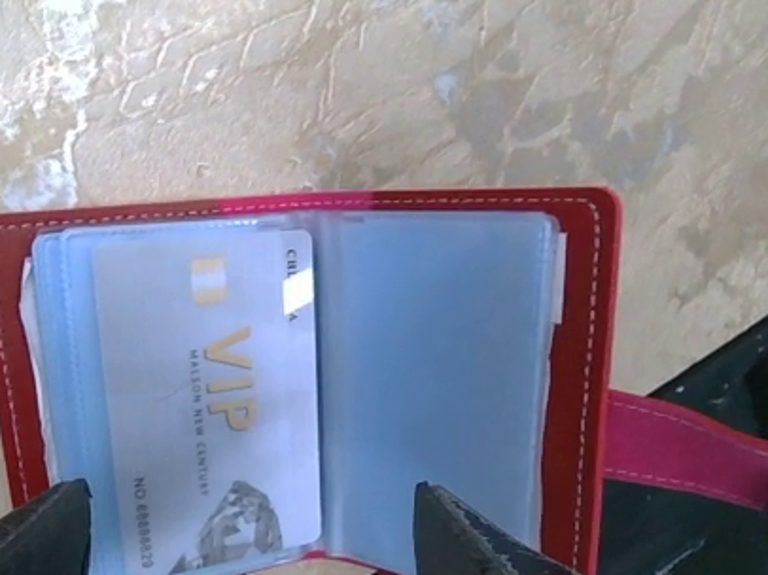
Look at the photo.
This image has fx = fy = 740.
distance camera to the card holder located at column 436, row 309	0.151m
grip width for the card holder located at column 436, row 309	0.111m
